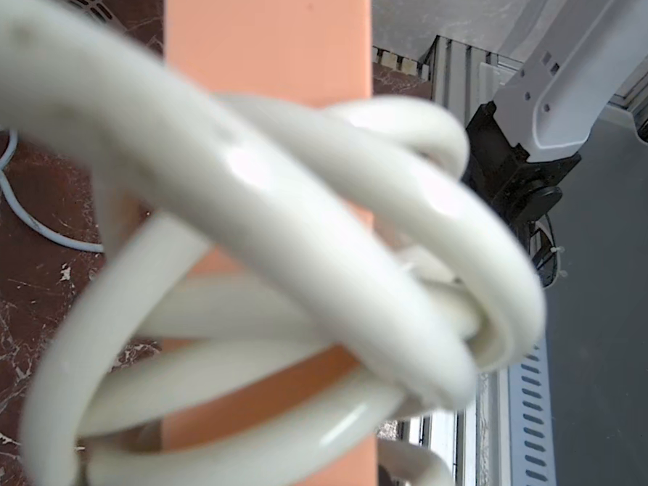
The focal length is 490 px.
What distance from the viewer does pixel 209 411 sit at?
0.215 ft

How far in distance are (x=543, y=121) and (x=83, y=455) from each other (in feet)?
1.245

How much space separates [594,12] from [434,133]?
31.4 cm

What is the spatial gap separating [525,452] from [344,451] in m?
0.436

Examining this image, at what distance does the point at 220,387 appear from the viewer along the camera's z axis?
63mm

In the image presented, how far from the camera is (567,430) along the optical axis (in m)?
0.462

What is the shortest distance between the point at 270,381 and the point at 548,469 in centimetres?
44.8

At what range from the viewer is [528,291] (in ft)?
0.210

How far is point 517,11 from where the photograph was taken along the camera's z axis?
0.681 meters

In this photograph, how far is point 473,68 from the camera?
2.308 ft

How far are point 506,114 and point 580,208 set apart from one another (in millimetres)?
269

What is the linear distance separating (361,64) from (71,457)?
63mm

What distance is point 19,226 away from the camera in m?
0.416

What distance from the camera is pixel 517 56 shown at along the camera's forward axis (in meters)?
0.733

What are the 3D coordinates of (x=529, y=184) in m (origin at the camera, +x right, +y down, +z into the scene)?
(0.166, -0.046, 0.419)

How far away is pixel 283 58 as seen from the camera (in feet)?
0.221

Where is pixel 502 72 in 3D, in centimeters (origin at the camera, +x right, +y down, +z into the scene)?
(25.0, -22.9, 71.2)

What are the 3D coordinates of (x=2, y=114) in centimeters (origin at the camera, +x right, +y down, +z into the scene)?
(-2.9, -1.1, 4.1)
